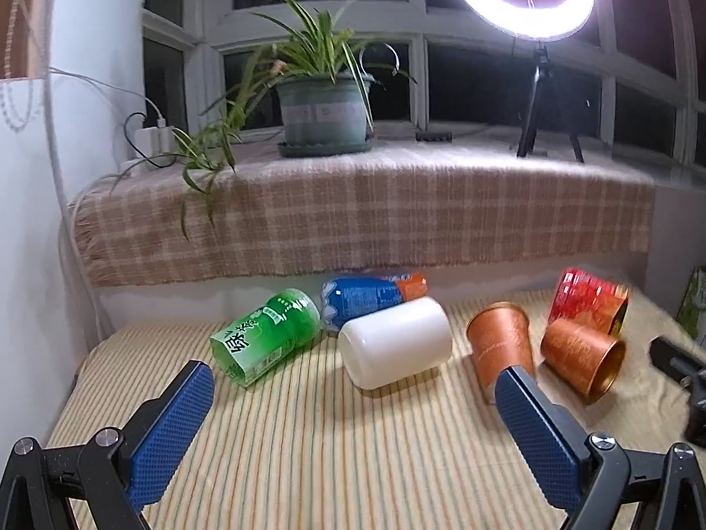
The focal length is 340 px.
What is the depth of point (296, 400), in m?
0.308
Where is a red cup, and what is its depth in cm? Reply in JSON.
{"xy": [591, 299], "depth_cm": 32.1}
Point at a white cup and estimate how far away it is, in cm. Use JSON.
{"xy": [395, 343], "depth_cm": 29.9}
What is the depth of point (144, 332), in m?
0.404
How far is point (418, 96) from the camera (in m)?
1.053
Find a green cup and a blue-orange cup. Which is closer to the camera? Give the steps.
Green cup: at (267, 337), depth ~ 32.5 cm
Blue-orange cup: at (372, 293), depth ~ 37.8 cm
Comparison: 32.5 < 37.8
Closer to the camera: green cup
